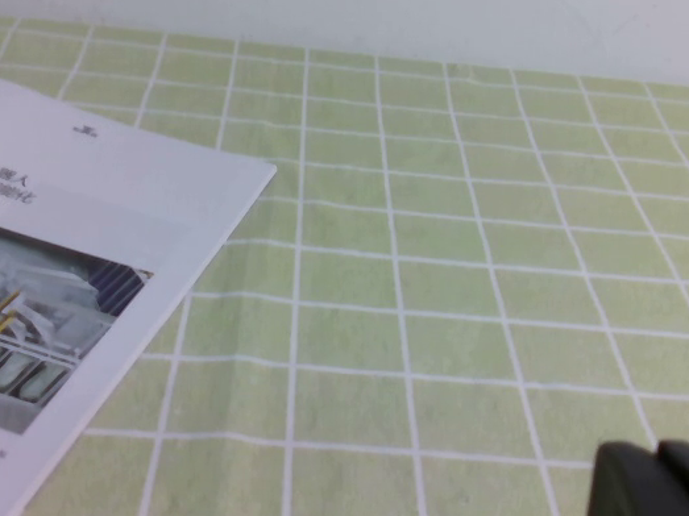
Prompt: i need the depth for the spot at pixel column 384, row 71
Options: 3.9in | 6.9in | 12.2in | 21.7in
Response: 21.7in

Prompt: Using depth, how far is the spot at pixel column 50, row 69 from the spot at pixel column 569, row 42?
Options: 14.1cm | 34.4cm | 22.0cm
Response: 34.4cm

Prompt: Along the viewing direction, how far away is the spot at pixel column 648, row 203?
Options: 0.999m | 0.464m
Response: 0.464m

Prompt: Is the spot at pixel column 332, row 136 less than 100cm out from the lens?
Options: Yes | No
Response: Yes

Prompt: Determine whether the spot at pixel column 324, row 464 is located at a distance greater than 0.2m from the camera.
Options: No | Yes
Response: Yes

